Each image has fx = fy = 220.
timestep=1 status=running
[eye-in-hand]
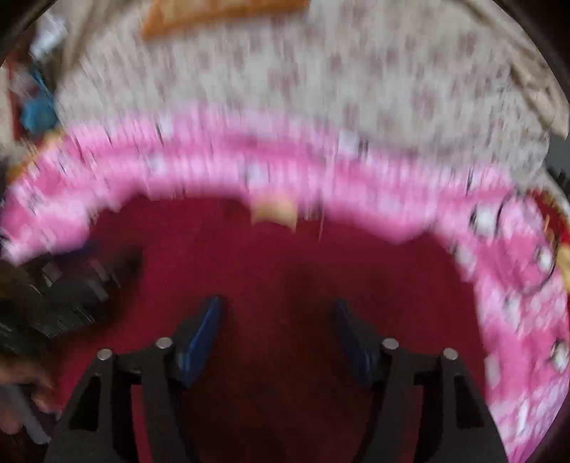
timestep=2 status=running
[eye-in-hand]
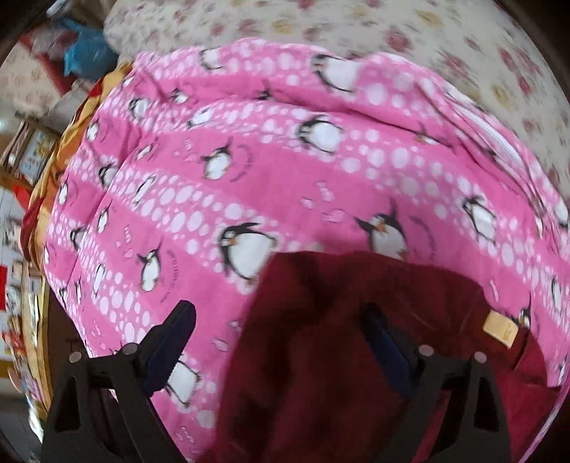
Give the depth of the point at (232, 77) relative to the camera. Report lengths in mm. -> 229 millimeters
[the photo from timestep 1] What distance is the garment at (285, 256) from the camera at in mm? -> 172 millimeters
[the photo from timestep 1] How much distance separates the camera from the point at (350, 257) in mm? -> 175 millimeters
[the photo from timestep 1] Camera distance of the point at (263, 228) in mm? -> 194 millimeters
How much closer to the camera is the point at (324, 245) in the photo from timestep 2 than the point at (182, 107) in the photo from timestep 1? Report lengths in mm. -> 159 millimeters
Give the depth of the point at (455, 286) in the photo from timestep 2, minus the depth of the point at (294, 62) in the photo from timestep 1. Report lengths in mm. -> -170 millimeters
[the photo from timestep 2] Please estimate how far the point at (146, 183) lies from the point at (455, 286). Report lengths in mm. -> 351 millimeters
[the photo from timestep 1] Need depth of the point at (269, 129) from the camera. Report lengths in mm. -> 288 millimeters
